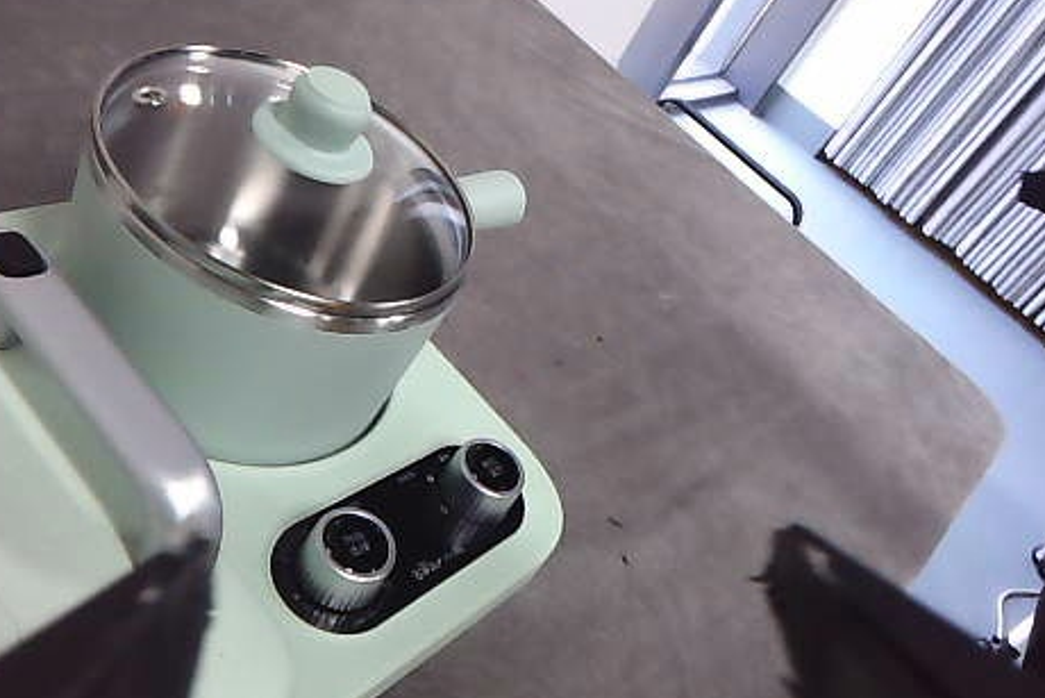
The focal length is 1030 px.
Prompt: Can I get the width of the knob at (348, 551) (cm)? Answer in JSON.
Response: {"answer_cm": 3.2}

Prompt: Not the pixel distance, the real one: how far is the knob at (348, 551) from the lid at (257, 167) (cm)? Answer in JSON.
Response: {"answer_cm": 14.9}

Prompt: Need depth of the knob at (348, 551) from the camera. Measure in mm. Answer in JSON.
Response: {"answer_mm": 383}

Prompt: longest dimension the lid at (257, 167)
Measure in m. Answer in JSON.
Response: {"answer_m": 0.153}

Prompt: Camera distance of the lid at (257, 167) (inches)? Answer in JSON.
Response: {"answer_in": 15.5}

